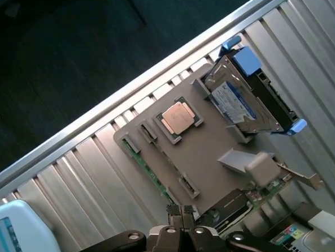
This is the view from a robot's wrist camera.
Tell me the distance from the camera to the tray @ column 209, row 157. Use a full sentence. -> The tray @ column 209, row 157 is at a depth of 373 mm.
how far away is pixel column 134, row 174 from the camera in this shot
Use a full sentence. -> Seen from the camera, pixel column 134, row 174 lies at a depth of 376 mm.
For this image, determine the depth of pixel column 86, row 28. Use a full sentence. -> Judging by eye, pixel column 86, row 28 is 1264 mm from the camera.
